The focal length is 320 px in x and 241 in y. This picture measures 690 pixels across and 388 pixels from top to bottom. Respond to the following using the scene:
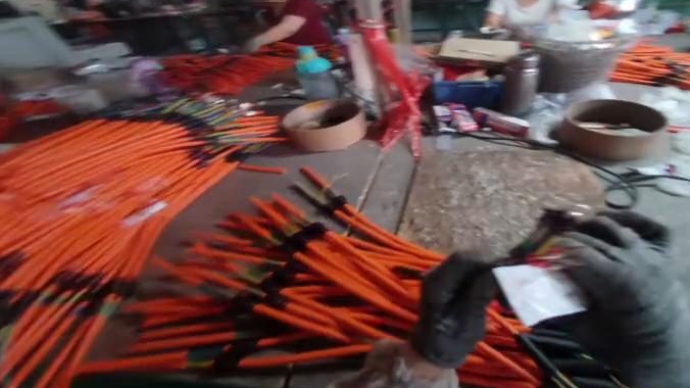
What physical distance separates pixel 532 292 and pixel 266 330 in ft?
1.414

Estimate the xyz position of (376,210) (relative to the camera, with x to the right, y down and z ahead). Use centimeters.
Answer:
(6.6, 4.3, 65.5)

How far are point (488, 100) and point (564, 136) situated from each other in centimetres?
25.6

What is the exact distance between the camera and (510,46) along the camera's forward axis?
0.887 m

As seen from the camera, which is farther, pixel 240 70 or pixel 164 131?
pixel 240 70

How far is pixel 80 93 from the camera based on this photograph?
134.5cm

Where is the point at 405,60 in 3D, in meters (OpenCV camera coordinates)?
(0.190, -0.579, 0.958)

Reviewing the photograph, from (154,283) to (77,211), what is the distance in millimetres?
210

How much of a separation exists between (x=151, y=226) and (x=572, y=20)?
1145mm

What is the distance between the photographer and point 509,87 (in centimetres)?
68.4

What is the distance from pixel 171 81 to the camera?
1.441 meters

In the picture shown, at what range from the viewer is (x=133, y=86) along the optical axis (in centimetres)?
137.3

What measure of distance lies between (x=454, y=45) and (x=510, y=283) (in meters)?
1.110

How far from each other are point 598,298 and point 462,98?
0.790m

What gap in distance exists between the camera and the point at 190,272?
604 mm

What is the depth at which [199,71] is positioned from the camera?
1.496 meters

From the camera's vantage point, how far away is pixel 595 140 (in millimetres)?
598

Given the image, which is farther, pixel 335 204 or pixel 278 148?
pixel 278 148

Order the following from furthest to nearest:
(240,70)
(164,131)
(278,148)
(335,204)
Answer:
(240,70)
(278,148)
(164,131)
(335,204)

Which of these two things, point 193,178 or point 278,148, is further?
point 278,148

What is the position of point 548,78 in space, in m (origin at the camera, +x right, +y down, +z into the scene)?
(0.516, -0.385, 0.679)

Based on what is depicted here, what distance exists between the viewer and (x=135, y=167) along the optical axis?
73.3 centimetres

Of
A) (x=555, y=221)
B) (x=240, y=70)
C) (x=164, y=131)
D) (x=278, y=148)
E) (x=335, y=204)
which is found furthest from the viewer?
(x=240, y=70)
